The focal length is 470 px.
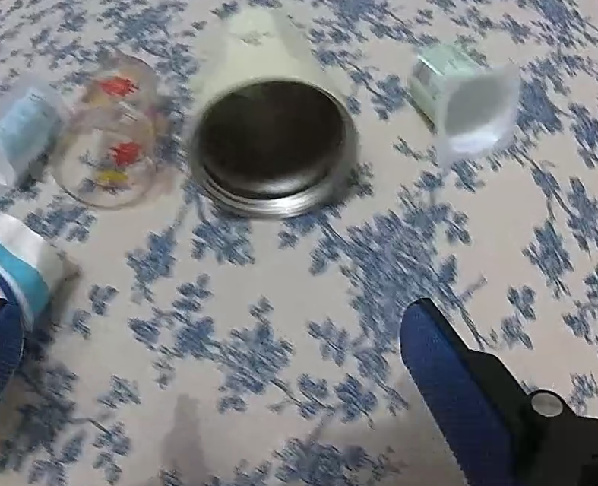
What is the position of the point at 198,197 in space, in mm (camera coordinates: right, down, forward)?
(-63, -28, 289)

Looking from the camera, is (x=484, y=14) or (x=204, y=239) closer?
(x=204, y=239)

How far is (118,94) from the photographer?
0.268 metres

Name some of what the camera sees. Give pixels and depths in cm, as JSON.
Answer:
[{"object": "small green-labelled cup", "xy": [464, 103], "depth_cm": 26.8}]

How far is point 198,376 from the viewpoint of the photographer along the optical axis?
8.65 inches

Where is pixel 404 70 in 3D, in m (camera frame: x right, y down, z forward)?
(0.090, -0.136, 0.358)

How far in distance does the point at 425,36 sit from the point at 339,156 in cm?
20.8

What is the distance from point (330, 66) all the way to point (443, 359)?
0.316 m

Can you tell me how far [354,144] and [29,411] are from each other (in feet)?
0.734

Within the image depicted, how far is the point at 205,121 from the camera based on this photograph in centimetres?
23.0

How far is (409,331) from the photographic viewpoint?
12.3 cm

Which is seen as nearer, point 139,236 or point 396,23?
point 139,236

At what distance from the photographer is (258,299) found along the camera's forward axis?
9.64 inches

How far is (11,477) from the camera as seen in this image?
18.2 centimetres

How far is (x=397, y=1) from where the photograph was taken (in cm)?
43.4

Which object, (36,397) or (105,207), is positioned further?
(105,207)

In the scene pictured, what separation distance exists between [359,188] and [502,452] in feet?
0.734

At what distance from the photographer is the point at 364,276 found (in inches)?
9.81
